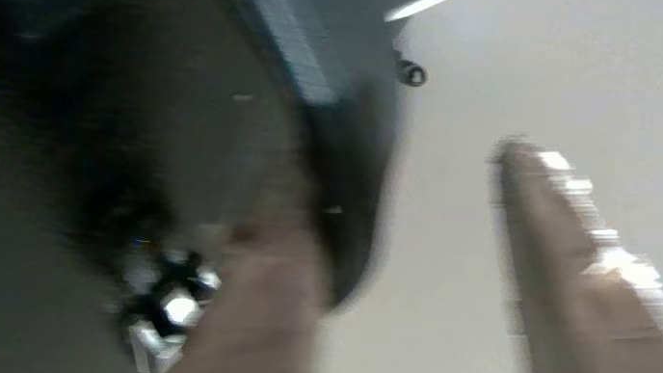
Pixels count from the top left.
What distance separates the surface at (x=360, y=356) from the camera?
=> 17.3 inches
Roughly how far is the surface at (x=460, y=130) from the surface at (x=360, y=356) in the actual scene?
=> 6.9 inches
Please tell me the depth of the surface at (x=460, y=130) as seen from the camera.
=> 17.2 inches
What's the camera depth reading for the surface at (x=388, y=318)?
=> 17.3 inches
